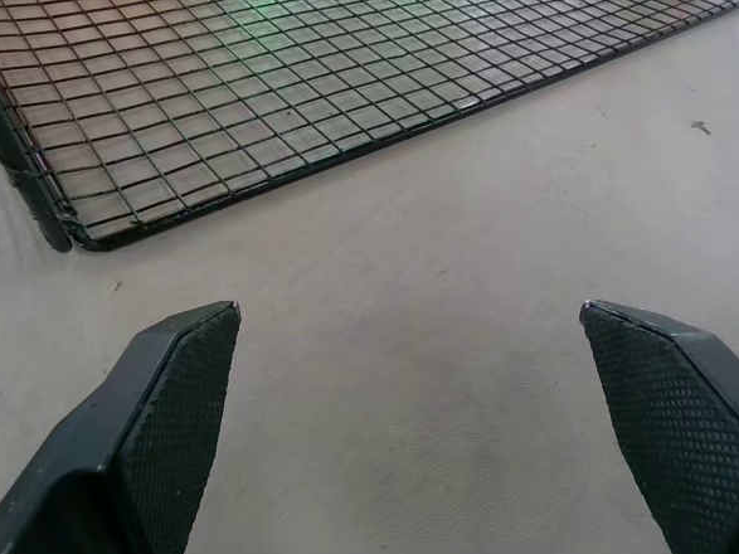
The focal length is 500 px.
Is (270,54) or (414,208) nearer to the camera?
(414,208)

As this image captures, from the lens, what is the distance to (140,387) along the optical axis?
65mm

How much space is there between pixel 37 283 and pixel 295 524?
95 mm

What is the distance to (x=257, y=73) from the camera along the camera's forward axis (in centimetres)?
21.1

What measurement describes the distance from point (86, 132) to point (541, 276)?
16.5 centimetres

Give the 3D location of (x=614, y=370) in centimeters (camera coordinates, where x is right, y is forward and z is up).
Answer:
(4.5, 9.0, -1.7)

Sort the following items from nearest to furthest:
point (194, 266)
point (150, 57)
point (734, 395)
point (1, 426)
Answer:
point (734, 395) < point (1, 426) < point (194, 266) < point (150, 57)

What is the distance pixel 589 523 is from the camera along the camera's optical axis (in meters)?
0.113

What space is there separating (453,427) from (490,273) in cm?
5.4

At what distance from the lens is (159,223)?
0.152 metres

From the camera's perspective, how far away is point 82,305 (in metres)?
0.131

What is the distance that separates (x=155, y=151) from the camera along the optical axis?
0.173 meters

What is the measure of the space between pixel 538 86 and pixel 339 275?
0.152 meters

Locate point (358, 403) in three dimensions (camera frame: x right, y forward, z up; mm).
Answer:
(-3, 126, -32)

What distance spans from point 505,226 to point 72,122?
0.159m

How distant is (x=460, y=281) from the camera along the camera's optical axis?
155 mm

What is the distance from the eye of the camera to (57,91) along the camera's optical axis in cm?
19.0

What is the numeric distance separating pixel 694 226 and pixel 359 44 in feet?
0.541

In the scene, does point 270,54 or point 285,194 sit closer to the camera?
point 285,194

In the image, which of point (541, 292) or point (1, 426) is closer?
point (1, 426)

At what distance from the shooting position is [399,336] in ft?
0.458

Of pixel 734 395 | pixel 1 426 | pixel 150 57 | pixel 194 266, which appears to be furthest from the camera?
pixel 150 57

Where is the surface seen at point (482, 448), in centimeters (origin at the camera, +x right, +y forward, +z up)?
(2.8, 12.2, -4.2)
